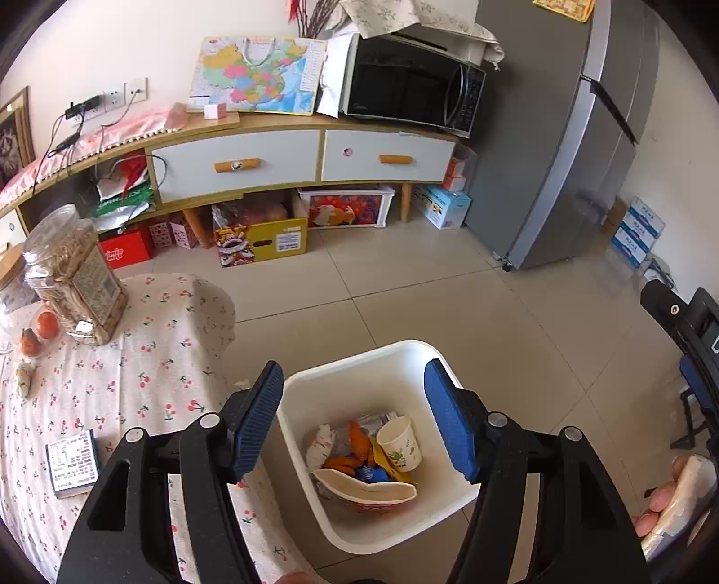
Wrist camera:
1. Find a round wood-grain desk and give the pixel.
not in this picture
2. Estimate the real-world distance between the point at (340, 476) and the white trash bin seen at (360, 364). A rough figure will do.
187 millimetres
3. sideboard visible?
yes
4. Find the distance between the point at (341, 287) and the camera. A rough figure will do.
796 millimetres
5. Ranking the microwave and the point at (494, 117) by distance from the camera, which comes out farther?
the point at (494, 117)
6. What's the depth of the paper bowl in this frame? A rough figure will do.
334 millimetres
